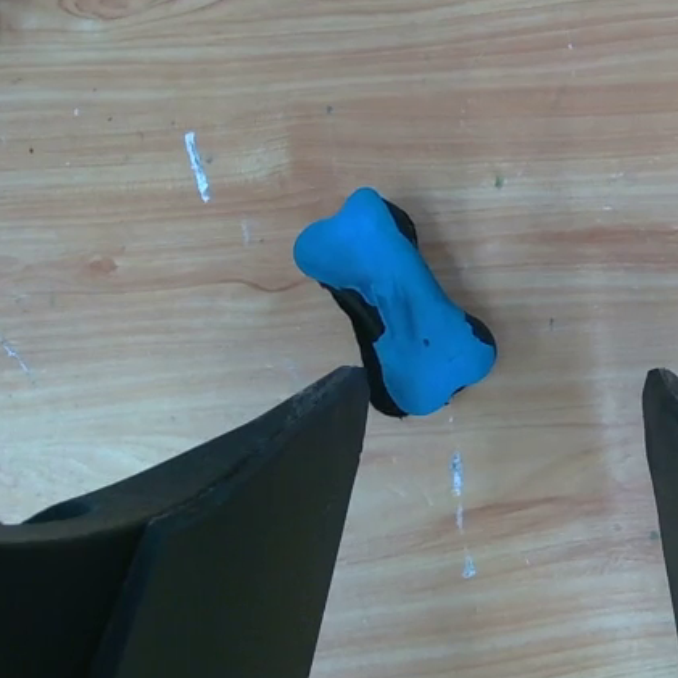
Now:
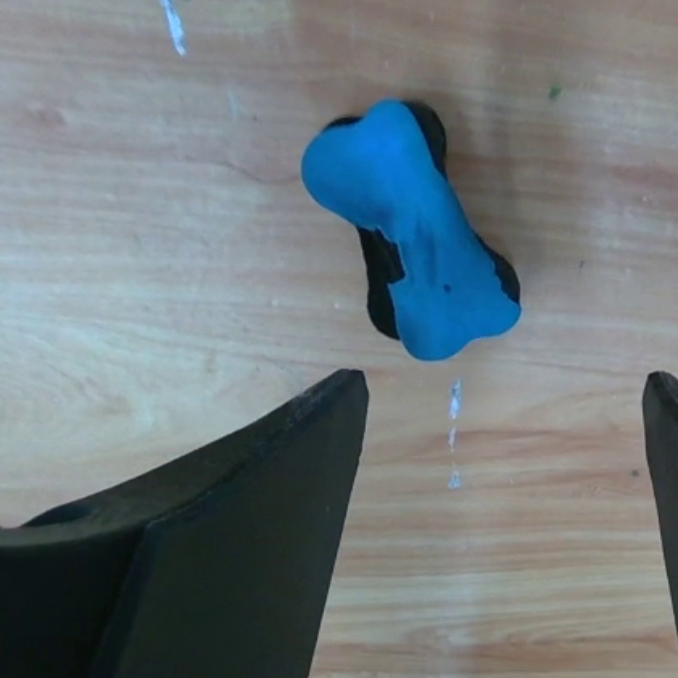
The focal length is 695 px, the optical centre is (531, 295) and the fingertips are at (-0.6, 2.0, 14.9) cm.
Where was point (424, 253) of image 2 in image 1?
[402, 310]
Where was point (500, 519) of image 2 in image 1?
[522, 610]
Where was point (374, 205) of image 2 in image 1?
[355, 276]
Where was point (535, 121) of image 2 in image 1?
[487, 207]
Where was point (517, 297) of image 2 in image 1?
[492, 344]
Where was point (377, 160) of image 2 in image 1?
[355, 240]
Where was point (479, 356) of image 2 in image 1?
[473, 425]
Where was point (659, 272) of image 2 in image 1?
[625, 319]
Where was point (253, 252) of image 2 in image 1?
[263, 353]
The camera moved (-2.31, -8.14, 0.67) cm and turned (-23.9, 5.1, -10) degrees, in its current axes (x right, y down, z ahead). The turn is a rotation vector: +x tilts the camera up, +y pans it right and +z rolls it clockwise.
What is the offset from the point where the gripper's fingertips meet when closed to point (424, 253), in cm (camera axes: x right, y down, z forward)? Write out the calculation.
In image 1: (402, 310)
Lens distortion: small
With the camera's turn undone = (402, 310) rotated by (23.9, -5.1, 10) degrees = (348, -29)
Disparity in y = -29 − 253 = -282 px
Pixels from centre = -29 − 295 = -324 px
Depth = (focal length × move down − pixels from centre × move ahead) / disparity = (695 × (-8.14) − (-324) × 0.67) / (-282) = (-5657.3 − (-217.08)) / (-282) = -5440.22 / (-282) = 19.3 cm
Right of the camera = (x − centre x) × depth / focal length = (424 − 531) × 19.3 / 695 = -3.0 cm
Down from the camera = (y − centre y) × depth / focal length = (253 − 295) × 19.3 / 695 = -1.2 cm
From the fingertips = (right, down, depth) − fingertips = (-3.0, -1.2, 19.3) − (-0.6, 2.0, 14.9) = (-2.4, -3.2, 4.4) cm
Between the fingers? no
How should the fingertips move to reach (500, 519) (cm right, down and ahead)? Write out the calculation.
In image 1: (522, 610)
Lens distortion: small
With the camera's turn undone = (522, 610) rotated by (23.9, -5.1, 10) degrees = (437, 292)
Disparity in y = 292 − 519 = -227 px
Pixels from centre = 292 − 295 = -3 px
Depth = (focal length × move down − pixels from centre × move ahead) / disparity = (695 × (-8.14) − (-3) × 0.67) / (-227) = (-5657.3 − (-2.01)) / (-227) = -5655.29 / (-227) = 24.9 cm
Right of the camera = (x − centre x) × depth / focal length = (500 − 531) × 24.9 / 695 = -1.1 cm
Down from the camera = (y − centre y) × depth / focal length = (519 − 295) × 24.9 / 695 = 8.0 cm
From the fingertips = (right, down, depth) − fingertips = (-1.1, 8.0, 24.9) − (-0.6, 2.0, 14.9) = (-0.5, 6.0, 10.0) cm
Between the fingers? no
